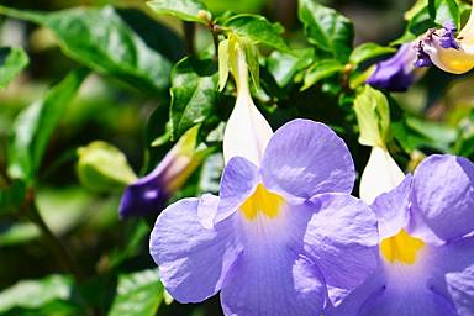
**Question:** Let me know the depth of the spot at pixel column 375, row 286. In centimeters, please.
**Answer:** Roughly 35.7 cm

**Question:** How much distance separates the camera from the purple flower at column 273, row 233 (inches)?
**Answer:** Roughly 14.0 in

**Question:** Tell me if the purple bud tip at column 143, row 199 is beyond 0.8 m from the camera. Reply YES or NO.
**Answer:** NO

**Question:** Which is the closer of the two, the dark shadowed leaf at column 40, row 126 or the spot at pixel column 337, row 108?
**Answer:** The spot at pixel column 337, row 108

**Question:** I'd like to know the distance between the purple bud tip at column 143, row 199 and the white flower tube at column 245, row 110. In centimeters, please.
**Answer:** Roughly 5.7 cm

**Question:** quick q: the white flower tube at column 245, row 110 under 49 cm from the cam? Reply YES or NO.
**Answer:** YES

